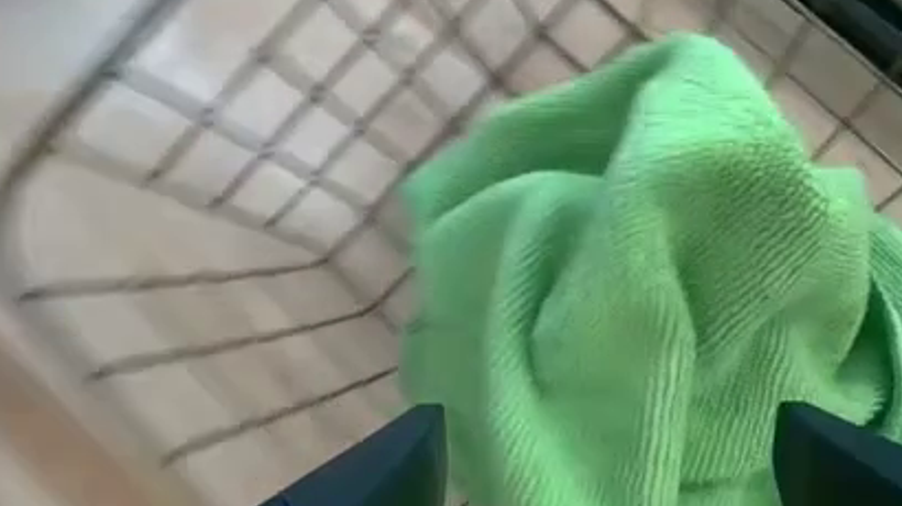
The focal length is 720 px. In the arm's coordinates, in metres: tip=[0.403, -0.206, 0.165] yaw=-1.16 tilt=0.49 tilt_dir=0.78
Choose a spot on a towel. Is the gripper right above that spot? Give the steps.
Towel: at (672, 333)
Going straight down, the gripper lands at: (644, 414)
Gap right in the picture ≈ 0.006 m
Gap up in the picture ≈ 0.018 m
Picture right, in the arm's axes = (cos(yaw), sin(yaw)) = (cos(-1.16), sin(-1.16)) = (0.399, -0.917)
Picture up, in the arm's axes = (-sin(yaw), cos(yaw)) = (0.917, 0.399)
Move = gap right × picture right + gap up × picture up = 0.006 × (0.399, -0.917) + 0.018 × (0.917, 0.399) = (0.019, 0.002) m
New position = tip + move = (0.403, -0.206) + (0.019, 0.002) = (0.422, -0.204) m
Length of the move = √(0.019² + 0.002²) = 0.019 m
Lined up (within 0.02 m)? 0.019 < 0.02, so yes
